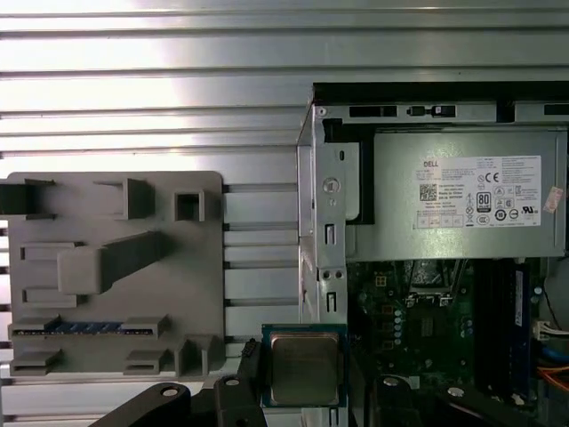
<question>Which is nearest the camera out of the spot at pixel x=137, y=361 and the spot at pixel x=152, y=406?</question>
<answer>the spot at pixel x=152, y=406</answer>
<question>Please tell me the depth of the spot at pixel x=347, y=224 as seen from the camera.</question>
<answer>20.1 cm</answer>
<question>Find the depth of the spot at pixel x=119, y=234.</question>
<answer>35.6 cm</answer>
